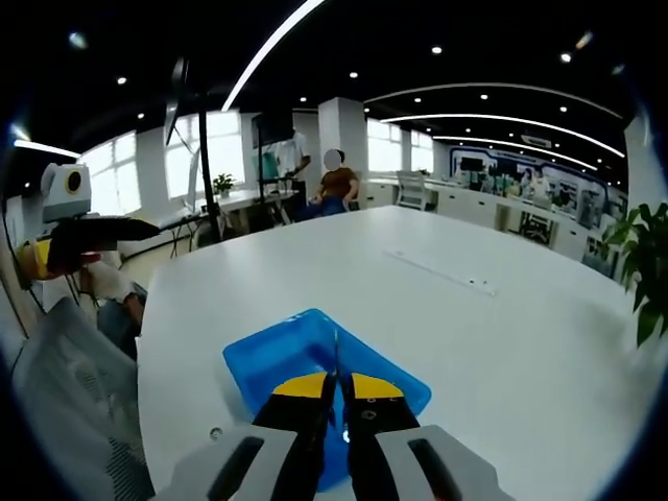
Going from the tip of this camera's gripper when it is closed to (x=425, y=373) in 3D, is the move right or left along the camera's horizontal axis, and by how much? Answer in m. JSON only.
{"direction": "right", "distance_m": 0.099}

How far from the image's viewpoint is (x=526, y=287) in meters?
0.36

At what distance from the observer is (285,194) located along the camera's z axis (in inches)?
84.67

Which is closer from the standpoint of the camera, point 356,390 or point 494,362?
point 356,390

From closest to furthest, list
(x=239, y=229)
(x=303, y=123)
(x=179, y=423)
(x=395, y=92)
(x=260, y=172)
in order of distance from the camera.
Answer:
(x=179, y=423) < (x=260, y=172) < (x=239, y=229) < (x=395, y=92) < (x=303, y=123)

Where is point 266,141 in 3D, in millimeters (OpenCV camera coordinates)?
(-623, -1118, 1666)

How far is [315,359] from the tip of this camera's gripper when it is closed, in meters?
0.14

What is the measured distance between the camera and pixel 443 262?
1.614ft

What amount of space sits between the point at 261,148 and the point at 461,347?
1.97 meters

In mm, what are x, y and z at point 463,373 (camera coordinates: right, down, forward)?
(152, 127, 211)

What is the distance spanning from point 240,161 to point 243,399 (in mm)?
4467

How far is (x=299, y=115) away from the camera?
3.86 m

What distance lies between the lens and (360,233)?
2.342 feet

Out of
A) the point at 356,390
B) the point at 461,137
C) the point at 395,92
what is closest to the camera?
the point at 356,390

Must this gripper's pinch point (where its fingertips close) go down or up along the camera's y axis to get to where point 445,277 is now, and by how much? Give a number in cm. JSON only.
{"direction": "up", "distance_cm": 4.0}

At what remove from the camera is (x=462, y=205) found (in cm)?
216.4

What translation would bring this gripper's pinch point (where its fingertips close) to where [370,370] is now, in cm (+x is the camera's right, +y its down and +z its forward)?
(2.8, 3.8, 7.0)

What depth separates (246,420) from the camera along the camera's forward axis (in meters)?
0.17

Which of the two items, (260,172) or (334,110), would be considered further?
(334,110)

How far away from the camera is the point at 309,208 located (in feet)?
7.51

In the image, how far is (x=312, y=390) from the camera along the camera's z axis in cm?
8.3

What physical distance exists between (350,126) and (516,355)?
4.30 m

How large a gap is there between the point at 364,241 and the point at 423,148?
6404 mm

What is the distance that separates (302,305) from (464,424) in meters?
0.29

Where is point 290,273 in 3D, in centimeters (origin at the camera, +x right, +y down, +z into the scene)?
(-9.8, 1.5, 46.3)

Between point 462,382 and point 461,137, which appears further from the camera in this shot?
point 461,137

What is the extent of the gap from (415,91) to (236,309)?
4388 mm
